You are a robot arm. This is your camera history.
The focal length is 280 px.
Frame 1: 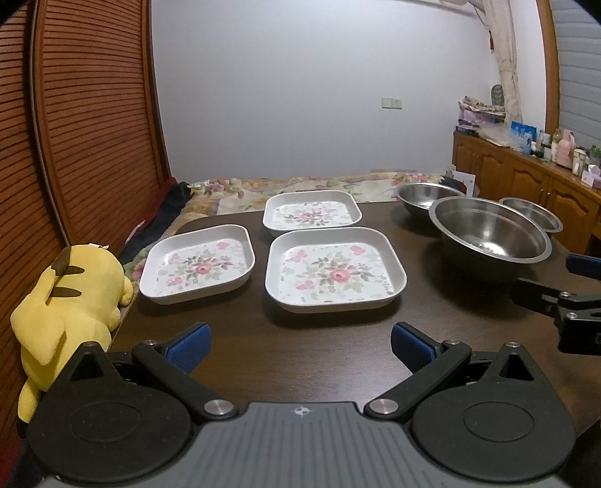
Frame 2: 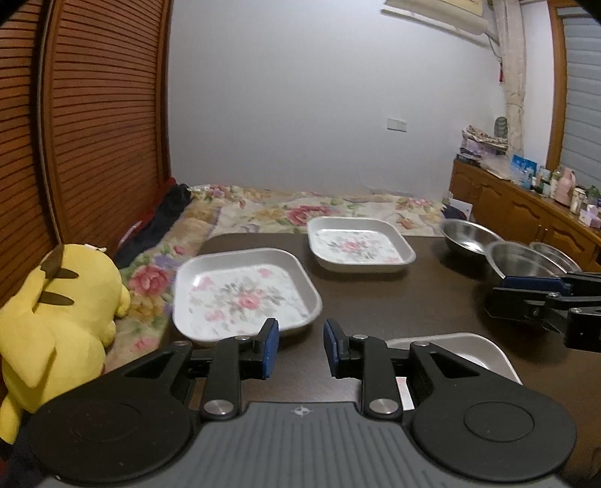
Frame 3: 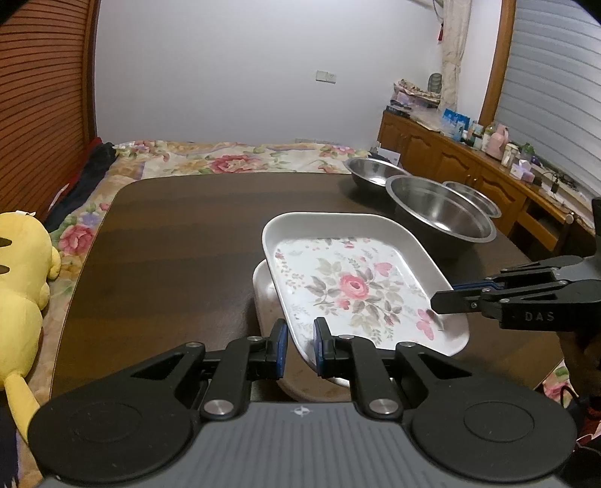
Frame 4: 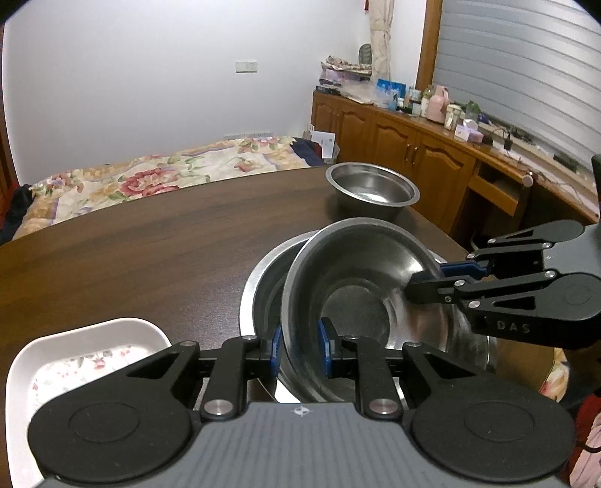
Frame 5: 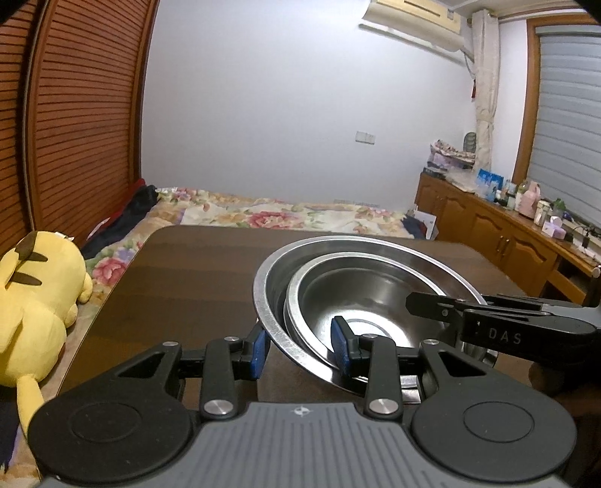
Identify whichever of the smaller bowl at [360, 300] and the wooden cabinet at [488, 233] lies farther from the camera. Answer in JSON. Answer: {"answer": "wooden cabinet"}
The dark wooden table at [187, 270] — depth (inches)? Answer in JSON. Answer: {"answer_in": 14.0}
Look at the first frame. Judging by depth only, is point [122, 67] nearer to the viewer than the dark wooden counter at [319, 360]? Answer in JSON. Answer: {"answer": false}
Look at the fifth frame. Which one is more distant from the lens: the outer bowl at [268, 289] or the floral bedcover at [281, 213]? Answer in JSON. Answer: {"answer": "floral bedcover"}
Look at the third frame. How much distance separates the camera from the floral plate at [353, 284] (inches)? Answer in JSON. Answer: {"answer_in": 8.2}
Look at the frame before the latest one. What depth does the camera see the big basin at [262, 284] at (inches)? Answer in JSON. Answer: {"answer_in": 6.9}
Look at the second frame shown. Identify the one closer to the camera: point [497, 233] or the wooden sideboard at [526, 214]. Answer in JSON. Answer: {"answer": "wooden sideboard at [526, 214]"}
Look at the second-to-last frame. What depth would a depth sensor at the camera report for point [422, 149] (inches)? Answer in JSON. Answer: {"answer_in": 51.5}
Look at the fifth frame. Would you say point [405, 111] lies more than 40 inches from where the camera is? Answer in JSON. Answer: {"answer": true}
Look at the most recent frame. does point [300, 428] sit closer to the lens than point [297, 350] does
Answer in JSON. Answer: {"answer": true}
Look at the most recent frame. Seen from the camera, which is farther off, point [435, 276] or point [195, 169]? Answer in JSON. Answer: {"answer": "point [195, 169]"}
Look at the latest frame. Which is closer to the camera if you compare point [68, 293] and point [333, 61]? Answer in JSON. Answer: {"answer": "point [68, 293]"}
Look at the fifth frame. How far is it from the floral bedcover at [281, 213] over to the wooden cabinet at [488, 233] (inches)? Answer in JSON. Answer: {"answer_in": 50.5}
